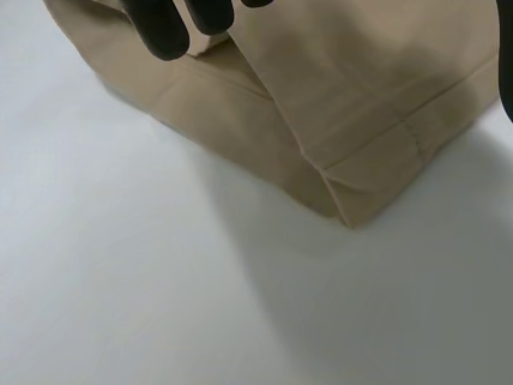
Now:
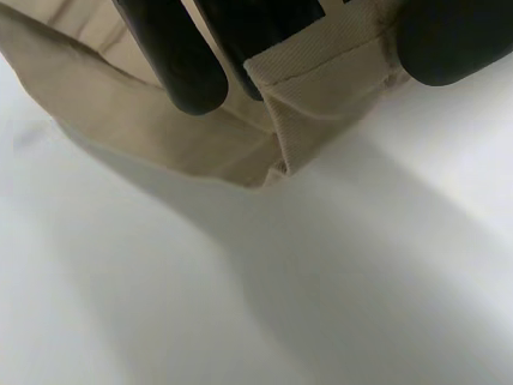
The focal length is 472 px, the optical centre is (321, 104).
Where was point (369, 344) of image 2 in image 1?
out of view
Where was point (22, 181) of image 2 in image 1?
[188, 195]
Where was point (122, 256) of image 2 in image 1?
[303, 304]
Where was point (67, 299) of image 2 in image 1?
[233, 352]
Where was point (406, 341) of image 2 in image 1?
out of view
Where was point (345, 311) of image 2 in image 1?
out of view
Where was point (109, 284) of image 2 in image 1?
[286, 341]
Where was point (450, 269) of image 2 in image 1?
out of view
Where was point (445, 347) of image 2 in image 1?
out of view
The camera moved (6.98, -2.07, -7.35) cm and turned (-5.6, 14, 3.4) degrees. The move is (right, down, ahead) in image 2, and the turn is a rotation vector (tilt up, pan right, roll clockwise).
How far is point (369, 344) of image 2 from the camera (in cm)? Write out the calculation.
In image 1: out of view, so can't triangulate
Depth by eye: about 28.0 cm
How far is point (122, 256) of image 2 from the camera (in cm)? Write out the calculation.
In image 1: (303, 304)
Lens distortion: small
Without the rotation = (303, 304) rotated by (5.6, -14, -3.4) degrees = (198, 262)
Shift in x = 198 - 122 = 76 px
Pixels from centre = 198 - 321 = -123 px
Depth = (focal length * move right - pixels from centre * move ahead) / shift = (472 * 6.98 - (-123) * (-7.35)) / 76 = (3294.56 - 904.05) / 76 = 2390.51 / 76 = 31.5 cm
